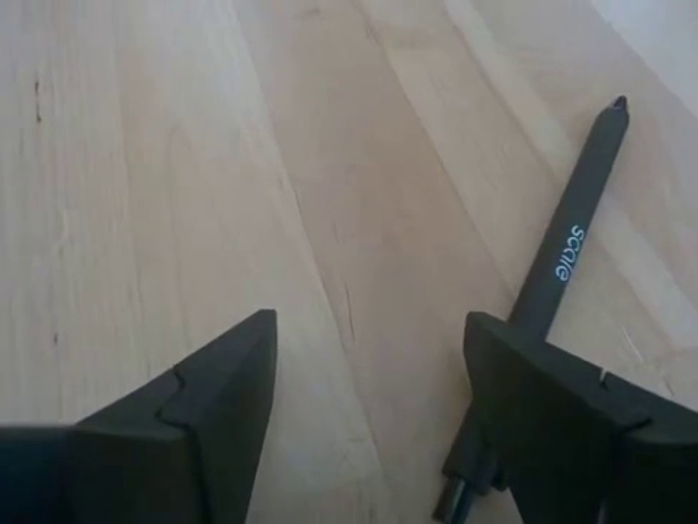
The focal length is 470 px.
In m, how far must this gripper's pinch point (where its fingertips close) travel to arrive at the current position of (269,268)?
0.038

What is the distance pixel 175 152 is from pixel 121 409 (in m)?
0.105

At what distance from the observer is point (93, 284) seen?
124 millimetres

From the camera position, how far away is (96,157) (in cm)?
14.6

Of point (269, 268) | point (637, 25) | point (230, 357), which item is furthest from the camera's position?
point (637, 25)

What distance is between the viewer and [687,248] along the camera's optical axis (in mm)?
138

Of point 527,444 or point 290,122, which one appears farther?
point 290,122

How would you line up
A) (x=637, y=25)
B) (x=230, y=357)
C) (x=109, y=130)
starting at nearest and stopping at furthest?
(x=230, y=357)
(x=109, y=130)
(x=637, y=25)

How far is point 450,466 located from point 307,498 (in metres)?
0.032

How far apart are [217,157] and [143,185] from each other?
0.024 metres

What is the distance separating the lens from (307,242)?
0.134 metres

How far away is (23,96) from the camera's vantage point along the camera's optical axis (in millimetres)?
157

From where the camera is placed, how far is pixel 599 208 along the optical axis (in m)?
0.144

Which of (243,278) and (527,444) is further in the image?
(243,278)

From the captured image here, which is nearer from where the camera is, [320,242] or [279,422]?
[279,422]

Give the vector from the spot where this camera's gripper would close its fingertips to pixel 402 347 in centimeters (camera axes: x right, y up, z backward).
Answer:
(0.7, -0.3, -1.0)

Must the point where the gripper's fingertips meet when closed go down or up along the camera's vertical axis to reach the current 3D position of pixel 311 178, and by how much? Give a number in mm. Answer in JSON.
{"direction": "up", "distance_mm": 44}

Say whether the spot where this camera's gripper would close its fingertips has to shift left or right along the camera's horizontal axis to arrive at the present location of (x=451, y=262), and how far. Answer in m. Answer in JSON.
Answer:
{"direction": "right", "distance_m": 0.022}

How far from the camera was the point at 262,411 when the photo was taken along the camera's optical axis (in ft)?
0.302

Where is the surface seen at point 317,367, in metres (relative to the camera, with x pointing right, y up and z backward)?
(-0.008, -0.026, -0.116)

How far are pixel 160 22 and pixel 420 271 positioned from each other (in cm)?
14.1

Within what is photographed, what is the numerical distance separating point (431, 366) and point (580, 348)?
39 mm

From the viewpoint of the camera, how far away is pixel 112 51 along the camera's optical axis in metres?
0.171

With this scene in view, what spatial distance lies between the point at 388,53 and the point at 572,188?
0.272 ft

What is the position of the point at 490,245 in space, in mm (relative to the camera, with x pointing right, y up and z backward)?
(40, 5, -136)

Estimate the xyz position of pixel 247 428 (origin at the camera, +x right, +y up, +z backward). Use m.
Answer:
(-0.018, -0.029, -0.082)

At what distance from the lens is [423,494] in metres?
0.102
